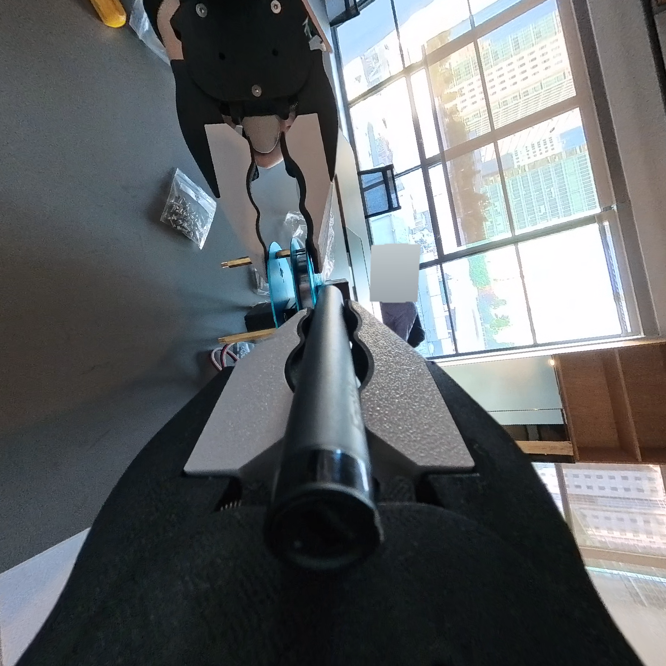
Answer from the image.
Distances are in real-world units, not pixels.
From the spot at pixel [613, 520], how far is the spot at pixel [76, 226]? 4227 mm
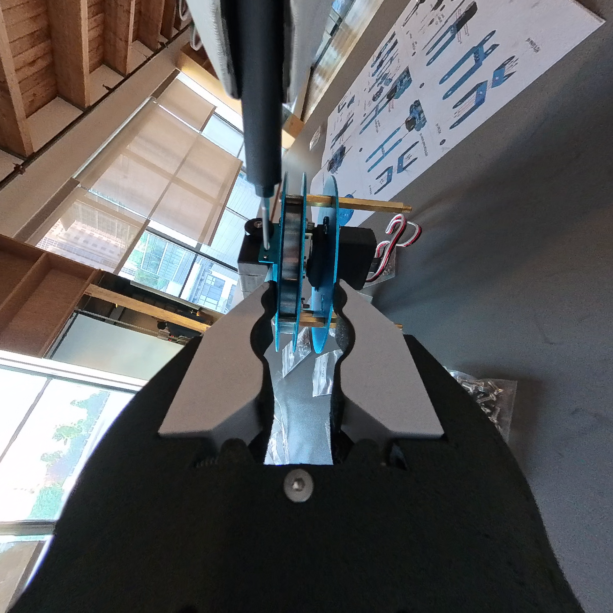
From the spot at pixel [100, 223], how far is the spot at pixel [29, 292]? 1229 mm
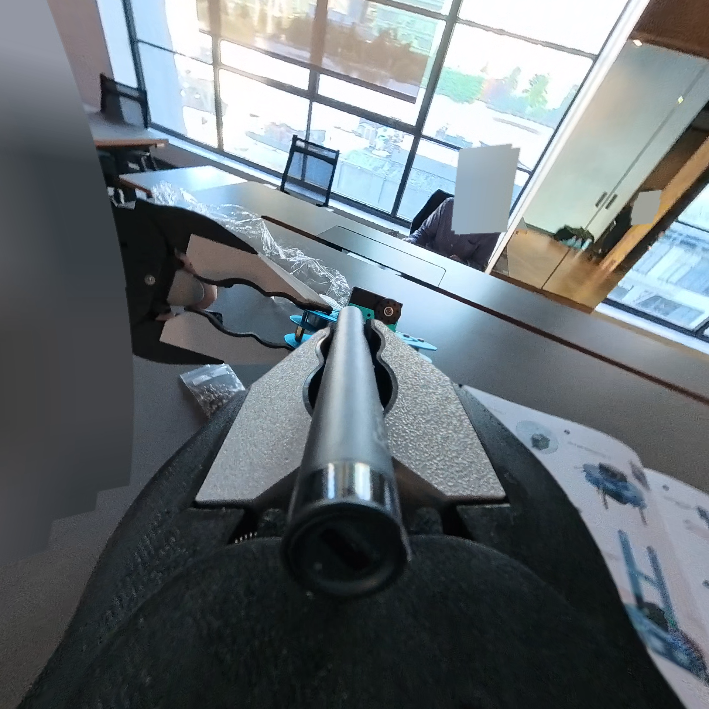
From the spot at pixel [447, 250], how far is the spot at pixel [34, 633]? 2276 mm
